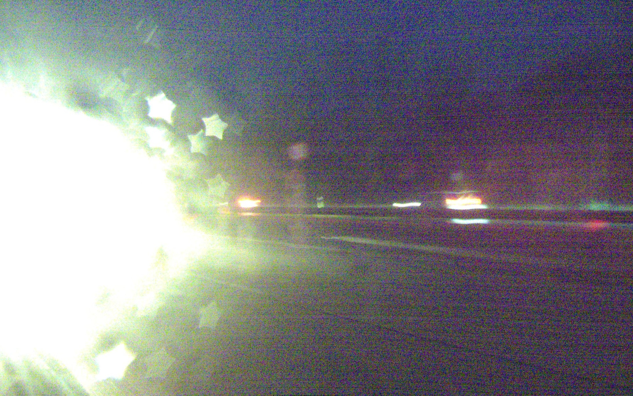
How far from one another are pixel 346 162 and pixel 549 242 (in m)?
25.7

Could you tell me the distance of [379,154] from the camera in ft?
102

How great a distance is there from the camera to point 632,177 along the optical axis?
19.2 meters

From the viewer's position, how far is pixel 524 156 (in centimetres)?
2312

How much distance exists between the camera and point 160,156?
186ft

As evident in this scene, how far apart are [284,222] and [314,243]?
1677mm

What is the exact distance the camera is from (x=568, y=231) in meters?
6.82

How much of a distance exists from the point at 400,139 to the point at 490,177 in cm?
1315

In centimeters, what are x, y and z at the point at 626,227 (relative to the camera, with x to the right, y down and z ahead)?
(597, 57, 625)

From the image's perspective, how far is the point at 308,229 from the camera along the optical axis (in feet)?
43.8

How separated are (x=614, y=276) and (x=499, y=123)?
26907 mm

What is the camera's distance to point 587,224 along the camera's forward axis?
812cm

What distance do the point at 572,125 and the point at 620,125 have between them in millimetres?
8805

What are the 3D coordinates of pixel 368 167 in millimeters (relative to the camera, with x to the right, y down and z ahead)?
(5245, -2649, 30186)

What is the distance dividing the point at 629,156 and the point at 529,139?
5656mm

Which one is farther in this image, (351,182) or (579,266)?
(351,182)

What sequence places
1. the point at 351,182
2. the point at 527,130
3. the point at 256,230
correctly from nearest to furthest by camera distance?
the point at 256,230 → the point at 527,130 → the point at 351,182

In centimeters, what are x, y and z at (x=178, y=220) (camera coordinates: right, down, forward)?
(-709, 123, 1756)

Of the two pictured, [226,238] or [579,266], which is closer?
[579,266]

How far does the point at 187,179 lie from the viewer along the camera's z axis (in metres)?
57.9

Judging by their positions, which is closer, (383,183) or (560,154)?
(560,154)

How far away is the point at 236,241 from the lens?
42.1 feet

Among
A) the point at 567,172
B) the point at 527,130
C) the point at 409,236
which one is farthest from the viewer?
the point at 527,130
